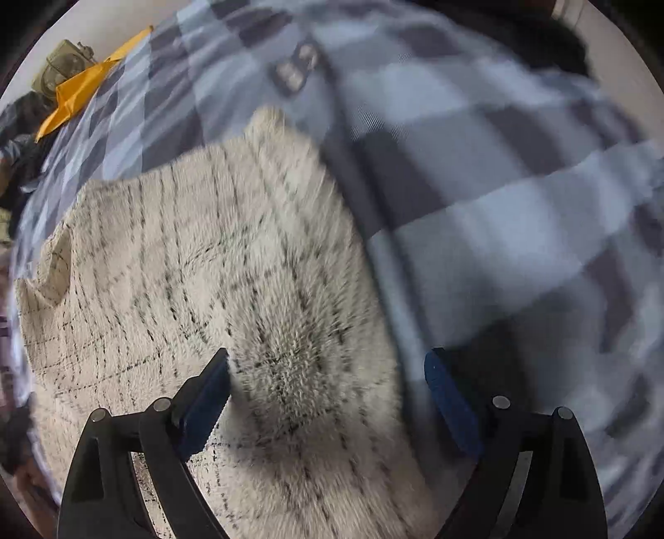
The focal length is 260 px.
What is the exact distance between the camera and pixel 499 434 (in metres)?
0.053

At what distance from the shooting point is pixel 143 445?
4.5cm

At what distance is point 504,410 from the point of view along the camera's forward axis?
0.205ft

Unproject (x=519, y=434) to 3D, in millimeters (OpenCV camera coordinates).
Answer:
(55, 45, 50)

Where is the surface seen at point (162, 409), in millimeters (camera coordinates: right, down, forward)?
(-58, 43, 65)

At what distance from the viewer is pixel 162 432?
5.3 cm

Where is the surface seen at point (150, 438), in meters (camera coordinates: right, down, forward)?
(-0.052, 0.045, 0.049)

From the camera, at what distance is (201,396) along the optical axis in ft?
0.255

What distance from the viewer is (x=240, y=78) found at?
0.690 ft

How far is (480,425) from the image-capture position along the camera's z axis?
0.060 m

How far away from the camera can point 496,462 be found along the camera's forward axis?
0.139 ft

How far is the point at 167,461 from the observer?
0.042 metres
